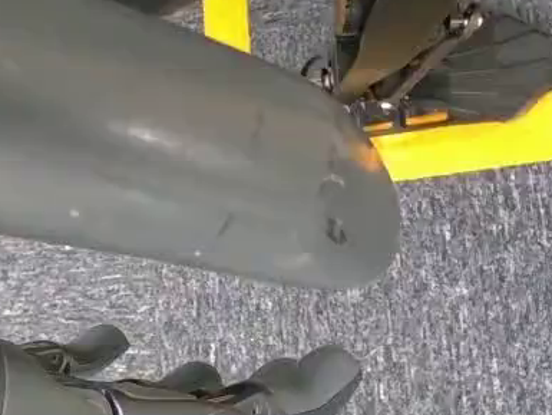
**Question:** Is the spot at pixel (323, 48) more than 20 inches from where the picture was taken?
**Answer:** yes

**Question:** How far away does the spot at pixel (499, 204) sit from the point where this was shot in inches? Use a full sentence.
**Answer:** The spot at pixel (499, 204) sits 22.7 inches from the camera.

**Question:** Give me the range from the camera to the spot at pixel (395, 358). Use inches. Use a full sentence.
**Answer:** The camera sees the spot at pixel (395, 358) at a depth of 24.0 inches.

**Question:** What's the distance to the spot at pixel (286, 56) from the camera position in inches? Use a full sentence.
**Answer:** Along the camera's viewing axis, the spot at pixel (286, 56) is 26.9 inches out.

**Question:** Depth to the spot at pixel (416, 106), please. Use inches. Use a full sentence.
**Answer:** The depth of the spot at pixel (416, 106) is 23.4 inches.

